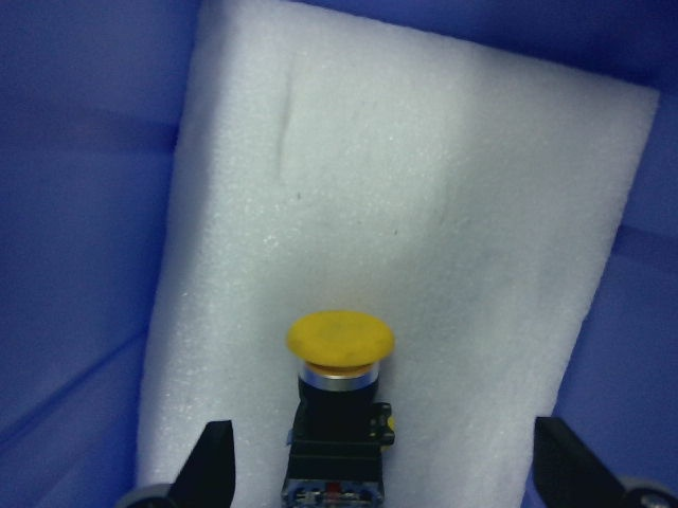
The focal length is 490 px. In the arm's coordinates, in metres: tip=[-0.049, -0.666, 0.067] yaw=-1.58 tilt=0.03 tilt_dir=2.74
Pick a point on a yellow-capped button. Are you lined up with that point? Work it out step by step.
Yellow-capped button: pixel (328, 338)
Where the gripper would land: (377, 408)
Error right in the picture ≈ -0.016 m
Error up in the picture ≈ 0.028 m
Picture right, in the arm's axes = (cos(yaw), sin(yaw)) = (cos(-1.58), sin(-1.58)) = (-0.009, -1.000)
Picture up, in the arm's axes = (-sin(yaw), cos(yaw)) = (1.000, -0.009)
Move = error right × picture right + error up × picture up = -0.016 × (-0.009, -1.000) + 0.028 × (1.000, -0.009) = (0.028, 0.016) m
New position = tip + move = (-0.049, -0.666) + (0.028, 0.016) = (-0.021, -0.650) m
Length of the move = √(0.028² + 0.016²) = 0.032 m
Lined up (within 0.02 m)? 0.032 ≥ 0.02, so no
